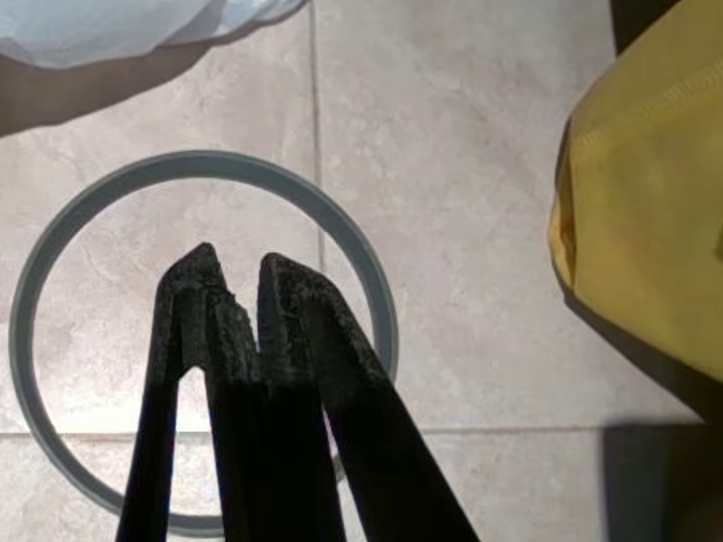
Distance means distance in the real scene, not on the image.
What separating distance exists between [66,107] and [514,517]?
378 mm

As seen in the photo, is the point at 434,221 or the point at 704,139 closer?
the point at 704,139

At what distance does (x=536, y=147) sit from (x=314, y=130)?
143 millimetres

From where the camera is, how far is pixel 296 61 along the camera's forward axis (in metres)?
0.68

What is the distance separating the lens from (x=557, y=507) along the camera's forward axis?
2.114ft

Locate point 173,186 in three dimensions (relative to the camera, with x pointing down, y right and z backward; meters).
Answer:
(-0.053, -0.117, -0.632)

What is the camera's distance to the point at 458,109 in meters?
0.69

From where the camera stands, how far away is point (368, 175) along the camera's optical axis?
0.67m

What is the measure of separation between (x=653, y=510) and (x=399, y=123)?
28.5 centimetres

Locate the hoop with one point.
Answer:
(21, 323)

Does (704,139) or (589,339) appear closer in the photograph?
(704,139)

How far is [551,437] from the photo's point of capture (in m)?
0.65

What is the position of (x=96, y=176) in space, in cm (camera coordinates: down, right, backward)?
(-6.0, -16.7, -63.4)

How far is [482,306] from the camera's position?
0.66 m

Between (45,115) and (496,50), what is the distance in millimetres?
296

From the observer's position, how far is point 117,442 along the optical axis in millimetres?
605

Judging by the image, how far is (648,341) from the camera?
628 millimetres
